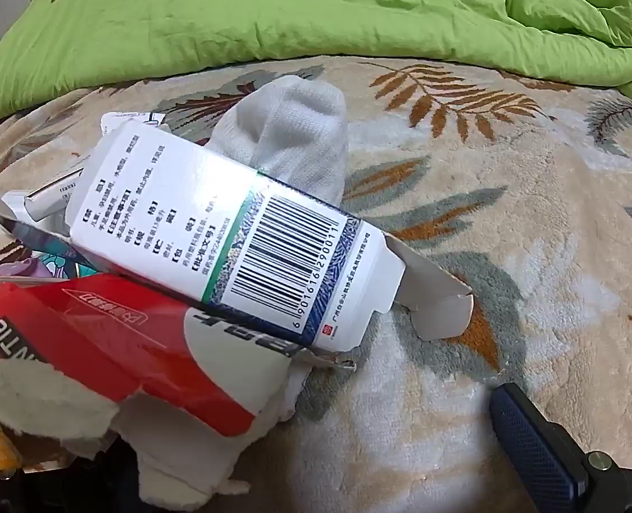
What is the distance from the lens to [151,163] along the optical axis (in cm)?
7.9

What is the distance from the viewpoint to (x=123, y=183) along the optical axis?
0.250ft

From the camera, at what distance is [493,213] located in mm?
149

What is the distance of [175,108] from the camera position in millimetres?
263

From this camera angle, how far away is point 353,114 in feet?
0.725

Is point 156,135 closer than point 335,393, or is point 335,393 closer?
point 156,135

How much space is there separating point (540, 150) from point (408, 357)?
154 millimetres

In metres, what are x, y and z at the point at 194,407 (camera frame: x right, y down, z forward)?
(-0.023, 0.027, 0.057)

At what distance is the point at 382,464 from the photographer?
0.284 ft

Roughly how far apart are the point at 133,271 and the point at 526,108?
0.251 metres

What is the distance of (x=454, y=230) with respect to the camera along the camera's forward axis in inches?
5.73

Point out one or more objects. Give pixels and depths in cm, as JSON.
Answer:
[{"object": "grey sock", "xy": [295, 143], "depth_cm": 11.8}, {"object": "barcode", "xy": [283, 258], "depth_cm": 8.3}]

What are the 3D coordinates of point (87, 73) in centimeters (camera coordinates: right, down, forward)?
(-28.0, -22.6, 31.1)

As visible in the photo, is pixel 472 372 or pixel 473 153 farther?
pixel 473 153

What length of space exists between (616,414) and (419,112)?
215 mm

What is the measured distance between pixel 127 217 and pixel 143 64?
1.152 ft

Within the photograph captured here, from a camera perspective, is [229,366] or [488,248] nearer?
[229,366]

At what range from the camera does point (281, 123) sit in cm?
11.5
